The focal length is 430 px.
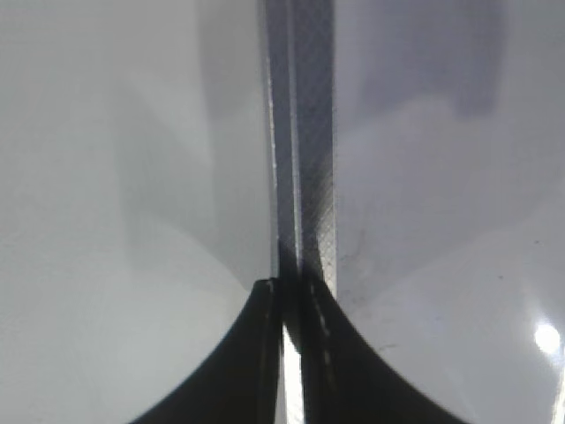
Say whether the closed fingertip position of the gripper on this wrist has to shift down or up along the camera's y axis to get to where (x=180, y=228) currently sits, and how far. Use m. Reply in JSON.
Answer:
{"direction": "up", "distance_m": 0.024}

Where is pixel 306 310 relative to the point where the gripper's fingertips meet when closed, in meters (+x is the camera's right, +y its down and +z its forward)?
(0.003, -0.006, -0.022)

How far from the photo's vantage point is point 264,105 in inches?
3.50

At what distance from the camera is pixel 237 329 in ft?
0.296

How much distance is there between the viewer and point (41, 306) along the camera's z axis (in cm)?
10.5

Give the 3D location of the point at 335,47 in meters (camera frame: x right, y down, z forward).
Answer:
(0.011, -0.030, 0.087)

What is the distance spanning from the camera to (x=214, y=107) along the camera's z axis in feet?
0.292

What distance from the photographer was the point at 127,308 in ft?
0.355

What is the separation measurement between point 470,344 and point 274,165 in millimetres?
71

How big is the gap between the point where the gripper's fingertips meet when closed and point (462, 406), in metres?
0.054

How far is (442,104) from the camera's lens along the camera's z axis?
0.304 ft

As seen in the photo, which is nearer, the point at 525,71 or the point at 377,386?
the point at 377,386

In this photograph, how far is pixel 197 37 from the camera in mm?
85

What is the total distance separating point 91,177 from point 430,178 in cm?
7.5

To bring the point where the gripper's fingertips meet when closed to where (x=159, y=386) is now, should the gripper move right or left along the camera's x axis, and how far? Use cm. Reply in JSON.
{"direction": "left", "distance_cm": 3.5}

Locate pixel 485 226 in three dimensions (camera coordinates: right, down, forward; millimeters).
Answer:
(48, 7, 103)

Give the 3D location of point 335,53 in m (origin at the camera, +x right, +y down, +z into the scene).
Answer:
(0.011, -0.029, 0.087)

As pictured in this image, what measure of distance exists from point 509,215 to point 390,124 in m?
0.037

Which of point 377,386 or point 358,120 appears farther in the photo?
point 358,120

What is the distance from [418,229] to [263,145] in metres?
0.041

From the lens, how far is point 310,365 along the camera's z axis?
0.087 m

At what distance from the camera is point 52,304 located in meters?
0.105

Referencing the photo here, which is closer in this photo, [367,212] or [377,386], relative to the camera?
[377,386]

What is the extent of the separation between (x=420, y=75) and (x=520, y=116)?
2.5 cm
